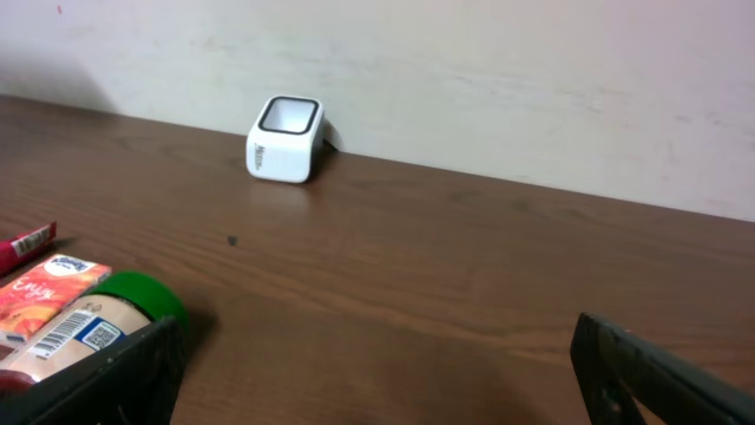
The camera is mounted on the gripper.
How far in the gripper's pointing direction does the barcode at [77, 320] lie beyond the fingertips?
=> 9.6 cm
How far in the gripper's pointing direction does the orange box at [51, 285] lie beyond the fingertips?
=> 16.4 cm
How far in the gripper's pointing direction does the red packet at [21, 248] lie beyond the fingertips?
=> 21.5 cm
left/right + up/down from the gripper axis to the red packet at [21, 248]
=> Left: 31.1 cm, down: 9.7 cm
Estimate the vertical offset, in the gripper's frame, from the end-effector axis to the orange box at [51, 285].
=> Down: 9.9 cm
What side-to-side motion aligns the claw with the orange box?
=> Left: 24.5 cm
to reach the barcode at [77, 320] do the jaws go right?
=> No
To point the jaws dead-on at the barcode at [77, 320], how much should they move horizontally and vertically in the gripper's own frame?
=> Left: 16.8 cm, down: 7.4 cm
